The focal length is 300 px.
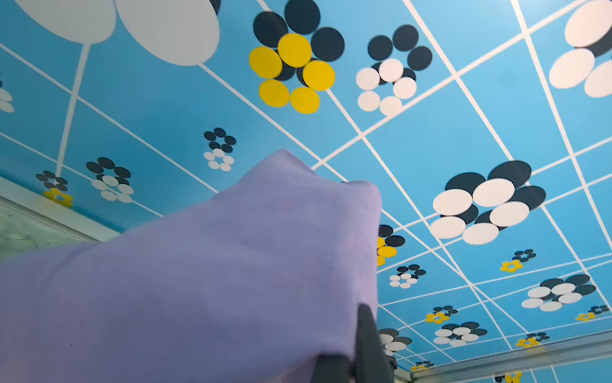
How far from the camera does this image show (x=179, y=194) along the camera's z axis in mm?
479

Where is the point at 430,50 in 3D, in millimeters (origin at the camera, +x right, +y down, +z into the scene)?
(121, -127, 263)

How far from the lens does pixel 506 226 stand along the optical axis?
1.424 ft

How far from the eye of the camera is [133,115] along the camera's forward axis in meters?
0.379

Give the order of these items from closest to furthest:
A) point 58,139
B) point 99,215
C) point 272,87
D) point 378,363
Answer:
point 378,363, point 272,87, point 58,139, point 99,215

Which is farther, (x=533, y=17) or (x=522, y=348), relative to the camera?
(x=522, y=348)

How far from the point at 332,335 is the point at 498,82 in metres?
0.303

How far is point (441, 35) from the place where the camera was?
251mm

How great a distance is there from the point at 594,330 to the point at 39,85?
1062 millimetres

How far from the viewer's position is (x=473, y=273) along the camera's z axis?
539 millimetres

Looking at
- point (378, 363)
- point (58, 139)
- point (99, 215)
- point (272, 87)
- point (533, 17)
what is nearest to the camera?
point (378, 363)

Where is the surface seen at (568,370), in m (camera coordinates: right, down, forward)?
(0.612, 0.390, 0.678)

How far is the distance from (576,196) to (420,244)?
0.231m

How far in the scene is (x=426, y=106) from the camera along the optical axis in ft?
1.007

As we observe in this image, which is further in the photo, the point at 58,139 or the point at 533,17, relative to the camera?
the point at 58,139

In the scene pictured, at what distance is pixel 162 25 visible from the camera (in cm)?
28.9

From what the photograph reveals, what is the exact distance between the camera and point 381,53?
27.3 centimetres

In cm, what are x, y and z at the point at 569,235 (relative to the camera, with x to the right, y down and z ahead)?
(41.4, 6.6, 43.1)

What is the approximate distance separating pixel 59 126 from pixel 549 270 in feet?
2.508

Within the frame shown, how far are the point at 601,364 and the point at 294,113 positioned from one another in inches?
33.82

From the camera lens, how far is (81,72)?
343 millimetres

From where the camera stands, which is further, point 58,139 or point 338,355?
point 58,139

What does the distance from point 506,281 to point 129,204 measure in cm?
65.6
